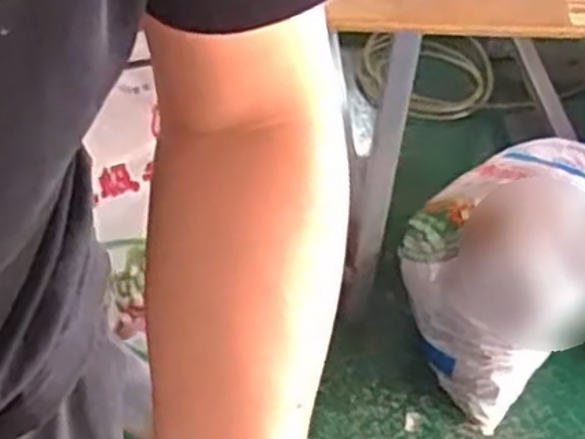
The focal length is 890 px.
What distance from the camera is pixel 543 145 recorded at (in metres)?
1.902

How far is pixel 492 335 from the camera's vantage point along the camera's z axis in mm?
1560

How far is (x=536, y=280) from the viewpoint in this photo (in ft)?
5.351

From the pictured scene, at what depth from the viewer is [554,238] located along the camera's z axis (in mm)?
1693

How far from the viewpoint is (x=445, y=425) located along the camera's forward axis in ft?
5.230

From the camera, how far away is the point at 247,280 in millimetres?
389

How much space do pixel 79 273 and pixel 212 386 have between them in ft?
0.476

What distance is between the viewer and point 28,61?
0.923 ft

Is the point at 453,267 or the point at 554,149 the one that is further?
the point at 554,149

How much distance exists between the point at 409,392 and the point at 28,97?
1.422m

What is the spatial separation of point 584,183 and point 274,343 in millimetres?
1500

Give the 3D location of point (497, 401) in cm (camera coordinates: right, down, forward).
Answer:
(37.1, 32.9, 161.9)

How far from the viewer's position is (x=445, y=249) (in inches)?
62.91

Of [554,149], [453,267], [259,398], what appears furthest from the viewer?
[554,149]

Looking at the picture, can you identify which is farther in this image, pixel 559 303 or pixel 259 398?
pixel 559 303

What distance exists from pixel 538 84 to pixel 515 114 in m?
0.194

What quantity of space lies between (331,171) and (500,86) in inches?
81.79

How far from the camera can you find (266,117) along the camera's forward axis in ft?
1.265

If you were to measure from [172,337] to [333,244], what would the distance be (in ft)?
0.283

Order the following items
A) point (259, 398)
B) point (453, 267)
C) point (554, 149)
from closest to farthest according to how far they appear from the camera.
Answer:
point (259, 398)
point (453, 267)
point (554, 149)

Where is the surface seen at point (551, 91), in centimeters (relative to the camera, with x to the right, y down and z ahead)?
(62.3, -30.8, 216.5)

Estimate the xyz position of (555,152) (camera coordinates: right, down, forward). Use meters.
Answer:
(0.535, -0.137, 1.830)
